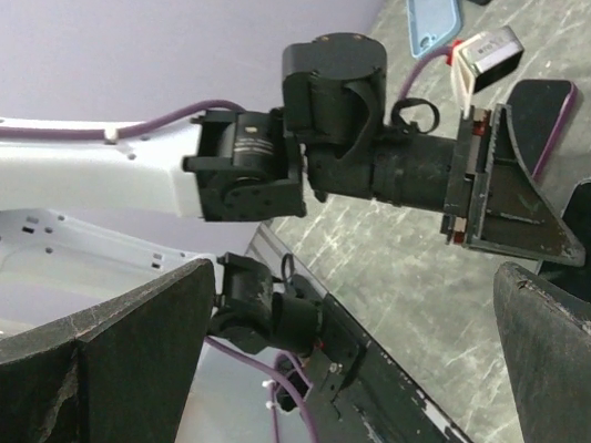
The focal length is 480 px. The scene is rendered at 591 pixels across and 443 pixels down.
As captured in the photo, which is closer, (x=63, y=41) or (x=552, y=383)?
(x=552, y=383)

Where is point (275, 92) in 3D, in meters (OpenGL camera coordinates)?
(-0.029, 0.207, -0.782)

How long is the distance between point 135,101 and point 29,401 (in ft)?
2.296

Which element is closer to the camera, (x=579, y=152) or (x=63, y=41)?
(x=579, y=152)

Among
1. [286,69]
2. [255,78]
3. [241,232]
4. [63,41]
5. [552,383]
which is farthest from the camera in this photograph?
[241,232]

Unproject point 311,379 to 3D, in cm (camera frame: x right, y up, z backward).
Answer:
(2.0, -18.1, -55.9)

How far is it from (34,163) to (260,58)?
1.564ft

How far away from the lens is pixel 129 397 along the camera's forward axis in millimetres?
104

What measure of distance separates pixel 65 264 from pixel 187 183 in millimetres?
162

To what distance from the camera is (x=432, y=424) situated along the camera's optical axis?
0.398 m

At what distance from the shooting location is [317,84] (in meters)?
0.297

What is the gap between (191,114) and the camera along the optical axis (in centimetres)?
37.5

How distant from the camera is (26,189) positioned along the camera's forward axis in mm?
364

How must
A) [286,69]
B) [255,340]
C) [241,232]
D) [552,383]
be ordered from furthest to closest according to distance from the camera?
[241,232] > [255,340] > [286,69] > [552,383]

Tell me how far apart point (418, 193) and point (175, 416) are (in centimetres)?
25.1

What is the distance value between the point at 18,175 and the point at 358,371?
34.7cm

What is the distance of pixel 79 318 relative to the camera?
10.4cm

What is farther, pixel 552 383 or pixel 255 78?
pixel 255 78

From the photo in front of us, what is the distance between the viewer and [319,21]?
2.523ft

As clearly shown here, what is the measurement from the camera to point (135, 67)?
0.707 meters

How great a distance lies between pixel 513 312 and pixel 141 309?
0.090m

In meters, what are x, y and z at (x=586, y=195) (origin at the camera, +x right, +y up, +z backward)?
(0.219, 0.020, -0.333)

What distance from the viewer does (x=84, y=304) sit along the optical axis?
0.818m
